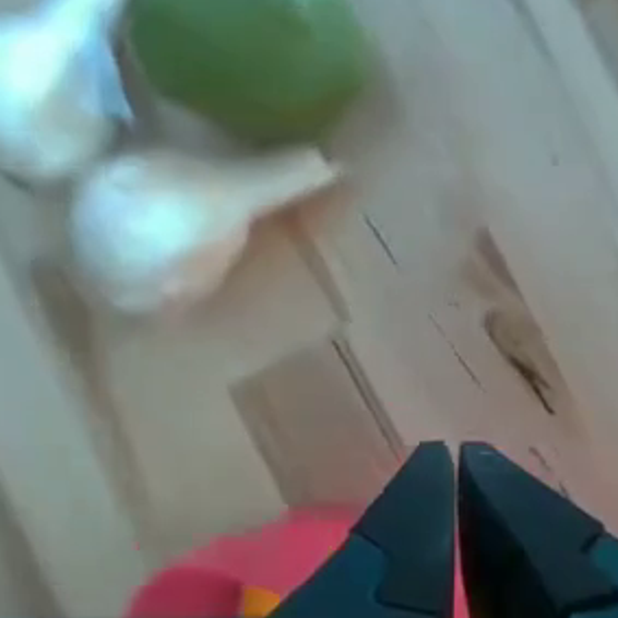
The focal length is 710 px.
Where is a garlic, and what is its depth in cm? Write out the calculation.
Pixel: (169, 206)
Endpoints: (203, 159), (205, 295)
Size in pixels = sqrt((205 - 203)**2 + (295 - 159)**2) = 136 px
True size ~ 3.5 cm
Depth = focal length * true size / size in pixels = 710 * 3.5 / 136 = 18.3 cm
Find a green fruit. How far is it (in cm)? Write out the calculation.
Pixel: (245, 36)
Endpoints: (129, 49), (365, 49)
Size in pixels = 365 - 129 = 236 px
True size ~ 5.5 cm
Depth = focal length * true size / size in pixels = 710 * 5.5 / 236 = 16.5 cm
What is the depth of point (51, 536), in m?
0.227
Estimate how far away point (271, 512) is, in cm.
20.9
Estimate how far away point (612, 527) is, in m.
0.186
